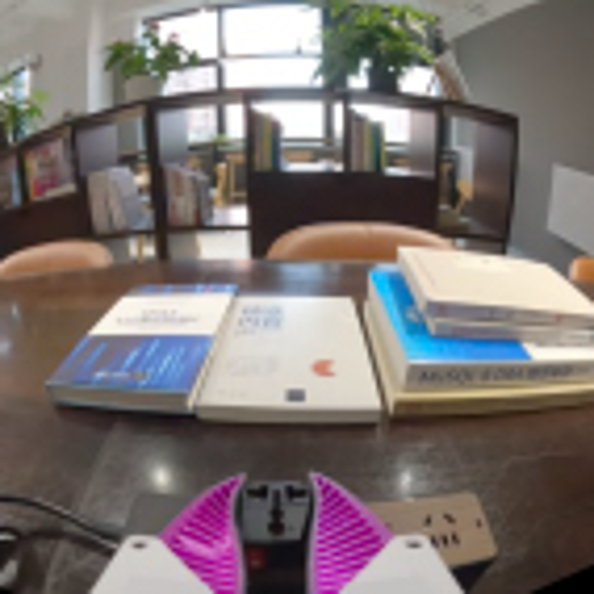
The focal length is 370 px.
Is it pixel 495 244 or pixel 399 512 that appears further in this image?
pixel 495 244

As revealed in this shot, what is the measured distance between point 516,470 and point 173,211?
1.57 m

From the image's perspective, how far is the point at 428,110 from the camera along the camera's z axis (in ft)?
4.52

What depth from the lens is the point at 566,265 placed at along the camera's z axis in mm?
2918

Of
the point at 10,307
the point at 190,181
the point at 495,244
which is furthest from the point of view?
the point at 495,244

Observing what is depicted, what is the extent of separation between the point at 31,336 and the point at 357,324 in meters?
0.46

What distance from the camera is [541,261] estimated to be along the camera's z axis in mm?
3380

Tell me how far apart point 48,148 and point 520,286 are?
205.3 centimetres

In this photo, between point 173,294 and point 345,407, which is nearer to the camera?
point 345,407

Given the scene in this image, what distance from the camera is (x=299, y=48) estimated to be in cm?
498.0

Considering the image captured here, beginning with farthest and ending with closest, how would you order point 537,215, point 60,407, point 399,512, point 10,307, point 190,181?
point 537,215, point 190,181, point 10,307, point 60,407, point 399,512

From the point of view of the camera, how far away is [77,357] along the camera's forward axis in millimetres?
331

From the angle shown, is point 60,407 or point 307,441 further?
point 60,407

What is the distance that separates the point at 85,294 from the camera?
1.857 ft

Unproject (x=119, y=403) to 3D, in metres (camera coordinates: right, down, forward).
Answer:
(-0.161, 0.094, 0.295)

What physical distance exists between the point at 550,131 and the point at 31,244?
459.1 cm

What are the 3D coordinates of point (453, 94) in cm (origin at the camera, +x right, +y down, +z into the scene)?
(73.9, -96.5, 139.4)

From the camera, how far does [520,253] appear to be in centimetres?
377.6

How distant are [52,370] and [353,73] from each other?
62.84 inches

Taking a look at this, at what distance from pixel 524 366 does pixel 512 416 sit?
0.164ft

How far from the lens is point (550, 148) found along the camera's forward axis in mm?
2935

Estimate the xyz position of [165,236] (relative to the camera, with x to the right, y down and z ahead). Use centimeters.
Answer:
(-57.9, -28.1, 154.6)

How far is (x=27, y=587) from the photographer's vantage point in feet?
0.41
